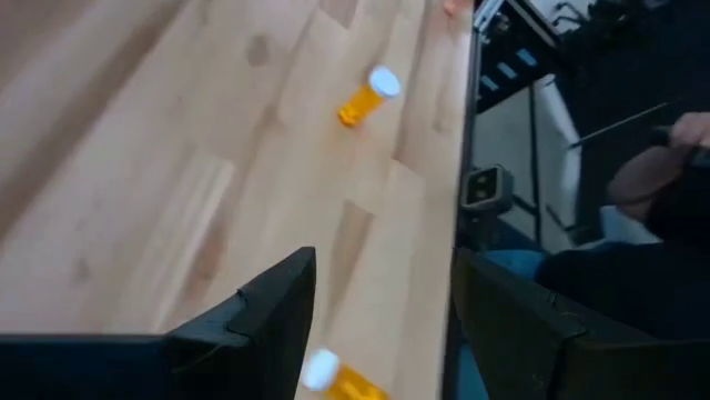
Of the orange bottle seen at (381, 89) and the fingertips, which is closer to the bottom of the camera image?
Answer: the fingertips
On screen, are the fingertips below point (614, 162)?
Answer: yes
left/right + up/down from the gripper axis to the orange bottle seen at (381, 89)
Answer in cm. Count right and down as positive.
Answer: [0.9, -4.2]
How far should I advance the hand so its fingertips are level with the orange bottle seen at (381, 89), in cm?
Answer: 21.5
